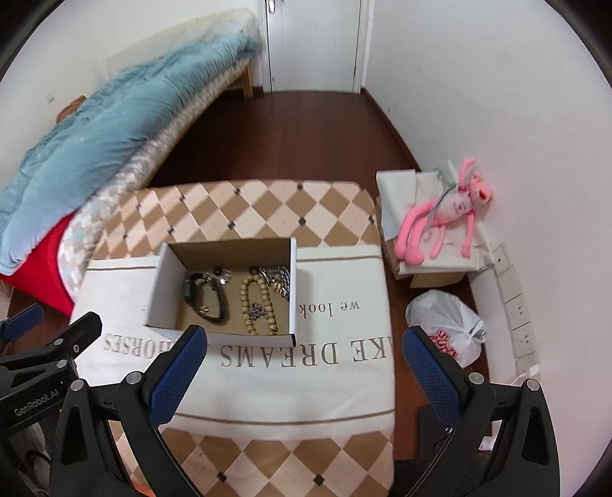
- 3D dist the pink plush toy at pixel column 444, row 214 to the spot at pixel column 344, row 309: 59 cm
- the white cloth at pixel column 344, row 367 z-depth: 27 cm
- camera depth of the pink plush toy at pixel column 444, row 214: 67 cm
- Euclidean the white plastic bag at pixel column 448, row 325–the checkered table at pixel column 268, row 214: 57 cm
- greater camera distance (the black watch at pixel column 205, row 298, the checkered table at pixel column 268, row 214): the checkered table
